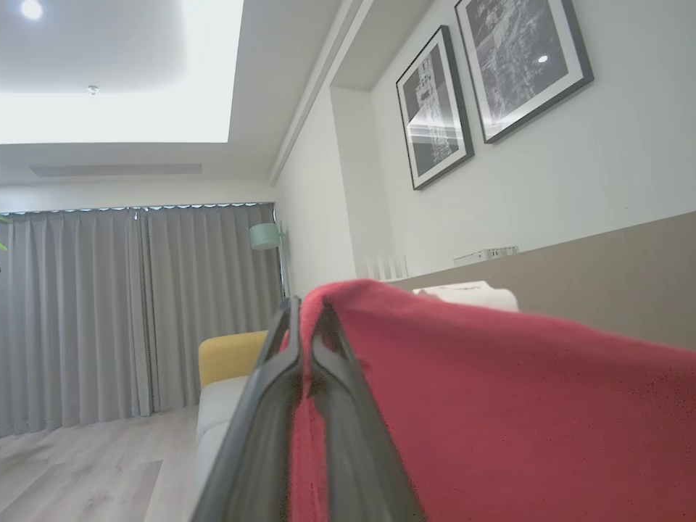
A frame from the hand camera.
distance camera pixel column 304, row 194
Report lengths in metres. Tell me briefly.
It's about 2.96 metres away.
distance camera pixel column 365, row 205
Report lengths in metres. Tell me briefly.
It's about 2.22 metres away.
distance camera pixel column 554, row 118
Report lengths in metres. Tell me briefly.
It's about 1.27 metres away.
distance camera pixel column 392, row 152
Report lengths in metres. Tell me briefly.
It's about 2.21 metres away.
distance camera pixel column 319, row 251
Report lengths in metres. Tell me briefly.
It's about 2.72 metres away.
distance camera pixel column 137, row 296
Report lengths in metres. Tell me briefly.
It's about 3.31 metres away.
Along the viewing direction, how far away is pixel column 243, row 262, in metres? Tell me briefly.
It's 3.82 metres away.
